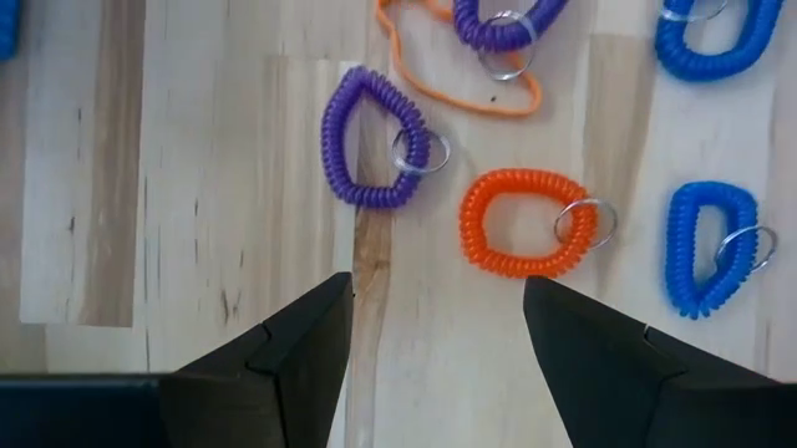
[request] Going to the purple coil at (371, 137) after the orange coil at (523, 224), would the gripper head right or left?
[reply] left
[request] The purple coil at (371, 137) is not as close as the orange coil at (523, 224) to which side edge of the photo, right or left?
[reply] right
[request] Trimming the image from the top edge downward, which of the orange coil at (523, 224) or the purple coil at (371, 137) stays visible longer?
[reply] the orange coil
